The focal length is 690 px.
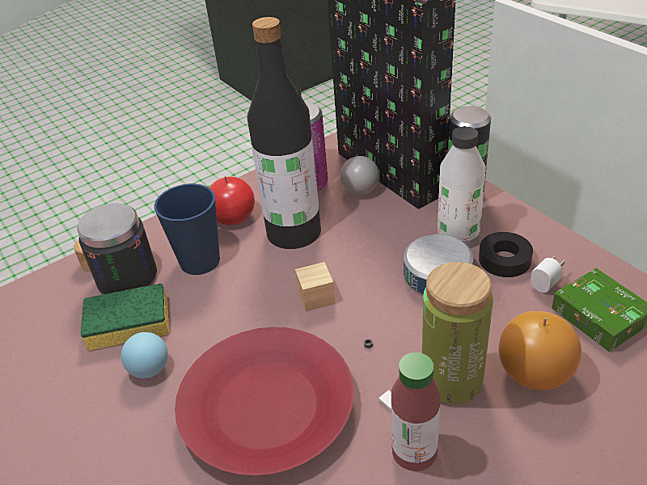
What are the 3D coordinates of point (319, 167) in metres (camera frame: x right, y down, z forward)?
(-0.005, -0.108, 0.999)

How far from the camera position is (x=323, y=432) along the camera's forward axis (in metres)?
0.69

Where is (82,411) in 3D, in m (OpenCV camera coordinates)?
(-0.263, 0.185, 0.753)

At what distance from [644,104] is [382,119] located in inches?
17.54

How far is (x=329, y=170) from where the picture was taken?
1064 mm

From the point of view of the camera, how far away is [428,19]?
0.80m

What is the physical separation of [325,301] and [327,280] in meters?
0.03

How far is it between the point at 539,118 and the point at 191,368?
83.6 centimetres

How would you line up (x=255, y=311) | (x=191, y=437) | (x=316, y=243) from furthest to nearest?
(x=316, y=243), (x=255, y=311), (x=191, y=437)

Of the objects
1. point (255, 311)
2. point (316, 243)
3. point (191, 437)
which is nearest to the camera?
point (191, 437)

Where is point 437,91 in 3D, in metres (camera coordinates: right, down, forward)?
(0.143, -0.190, 0.873)

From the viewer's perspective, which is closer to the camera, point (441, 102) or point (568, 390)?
point (568, 390)

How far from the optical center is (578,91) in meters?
1.18

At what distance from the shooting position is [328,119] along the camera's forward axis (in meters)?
2.70

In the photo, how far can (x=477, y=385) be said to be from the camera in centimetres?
71.1

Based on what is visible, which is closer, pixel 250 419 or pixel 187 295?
pixel 250 419

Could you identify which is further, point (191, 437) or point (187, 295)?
point (187, 295)

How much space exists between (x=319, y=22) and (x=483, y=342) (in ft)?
7.58

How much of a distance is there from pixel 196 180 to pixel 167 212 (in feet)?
5.22

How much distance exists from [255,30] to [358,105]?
26.1 centimetres

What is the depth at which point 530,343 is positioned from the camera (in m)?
0.69

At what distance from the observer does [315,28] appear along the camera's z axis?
2.76m

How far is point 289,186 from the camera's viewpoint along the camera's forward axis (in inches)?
34.03
